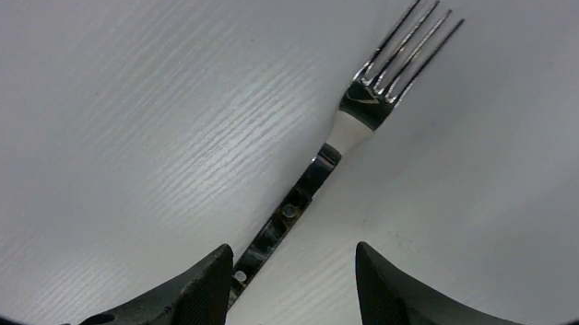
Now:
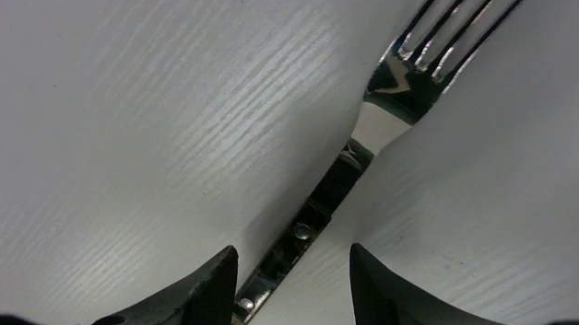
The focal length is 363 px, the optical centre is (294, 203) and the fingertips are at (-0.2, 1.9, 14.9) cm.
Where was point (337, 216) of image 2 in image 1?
[315, 202]
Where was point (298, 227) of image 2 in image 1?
[286, 208]
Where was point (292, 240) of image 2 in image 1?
[281, 219]
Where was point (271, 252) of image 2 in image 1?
[263, 229]
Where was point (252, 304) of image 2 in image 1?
[245, 277]
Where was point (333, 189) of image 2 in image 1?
[313, 177]
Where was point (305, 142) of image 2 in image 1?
[293, 143]
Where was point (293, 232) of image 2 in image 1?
[282, 212]
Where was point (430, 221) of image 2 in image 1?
[385, 206]
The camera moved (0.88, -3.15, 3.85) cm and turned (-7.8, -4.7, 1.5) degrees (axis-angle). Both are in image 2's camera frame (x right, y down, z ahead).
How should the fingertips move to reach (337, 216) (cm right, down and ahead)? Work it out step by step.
Match in image 1: (315, 202)
Lens distortion: small
Without the rotation = (315, 202) rotated by (7.8, 4.7, -1.5) degrees = (345, 151)
Shift in y = 151 - 216 = -65 px
Pixels from centre = 151 - 203 = -52 px
Depth = (focal length · move down - pixels from centre · move ahead) / shift = (363 · (-3.15) - (-52) · 3.85) / (-65) = (-1143.45 - (-200.2)) / (-65) = -943.25 / (-65) = 14.5 cm
Right of the camera = (x - centre x) · depth / focal length = (337 - 294) · 14.5 / 363 = 1.7 cm
Down from the camera = (y - centre y) · depth / focal length = (216 - 203) · 14.5 / 363 = 0.5 cm
From the fingertips = (right, down, depth) - fingertips = (1.7, 0.5, 14.5) - (-0.2, 1.9, 14.9) = (1.9, -1.4, -0.4) cm
Would closing now pinch that exact spot? maybe
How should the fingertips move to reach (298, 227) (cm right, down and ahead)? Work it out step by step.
Match in image 1: (286, 208)
Lens distortion: small
Without the rotation = (286, 208) rotated by (7.8, 4.7, -1.5) degrees = (315, 158)
Shift in y = 158 - 227 = -69 px
Pixels from centre = 158 - 203 = -45 px
Depth = (focal length · move down - pixels from centre · move ahead) / shift = (363 · (-3.15) - (-45) · 3.85) / (-69) = (-1143.45 - (-173.25)) / (-69) = -970.2 / (-69) = 14.1 cm
Right of the camera = (x - centre x) · depth / focal length = (298 - 294) · 14.1 / 363 = 0.2 cm
Down from the camera = (y - centre y) · depth / focal length = (227 - 203) · 14.1 / 363 = 0.9 cm
From the fingertips = (right, down, depth) - fingertips = (0.2, 0.9, 14.1) - (-0.2, 1.9, 14.9) = (0.4, -1.0, -0.8) cm
Would closing now pinch that exact spot? maybe
